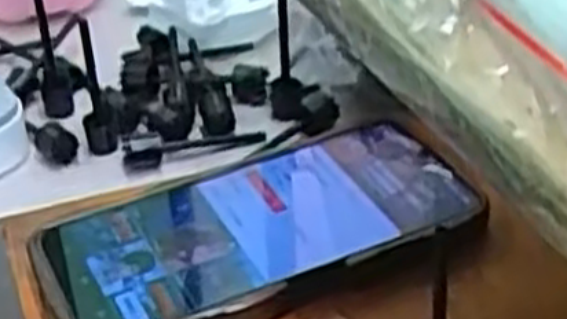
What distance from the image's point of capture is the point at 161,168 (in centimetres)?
45.8

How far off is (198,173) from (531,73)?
8.63 inches

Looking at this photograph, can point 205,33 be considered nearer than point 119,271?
No

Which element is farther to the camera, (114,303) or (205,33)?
(205,33)

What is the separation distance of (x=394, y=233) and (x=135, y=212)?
0.326 ft

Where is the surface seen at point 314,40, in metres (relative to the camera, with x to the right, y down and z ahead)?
(0.014, -0.053, 0.483)

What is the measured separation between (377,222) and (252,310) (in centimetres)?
6.1

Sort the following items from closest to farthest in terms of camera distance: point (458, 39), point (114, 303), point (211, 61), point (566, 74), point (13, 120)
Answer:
point (566, 74) → point (458, 39) → point (114, 303) → point (13, 120) → point (211, 61)

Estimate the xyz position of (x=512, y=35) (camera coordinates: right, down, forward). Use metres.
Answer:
(0.054, -0.029, 0.257)

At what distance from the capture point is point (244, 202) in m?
0.42

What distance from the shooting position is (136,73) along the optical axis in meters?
0.50

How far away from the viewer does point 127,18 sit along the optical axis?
57.0 cm

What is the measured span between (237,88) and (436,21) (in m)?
0.23

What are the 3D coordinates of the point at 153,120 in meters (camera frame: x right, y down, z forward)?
(-0.057, -0.017, 0.474)

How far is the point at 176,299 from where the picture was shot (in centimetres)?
37.9

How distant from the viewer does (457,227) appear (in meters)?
0.41

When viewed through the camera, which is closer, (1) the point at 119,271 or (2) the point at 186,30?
(1) the point at 119,271

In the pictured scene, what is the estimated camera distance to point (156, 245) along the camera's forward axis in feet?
1.30

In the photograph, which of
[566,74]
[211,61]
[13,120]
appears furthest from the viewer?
[211,61]

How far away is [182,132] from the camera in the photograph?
470 millimetres

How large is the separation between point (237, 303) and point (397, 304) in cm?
5.8

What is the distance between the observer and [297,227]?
0.40 metres

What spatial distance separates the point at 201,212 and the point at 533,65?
186mm
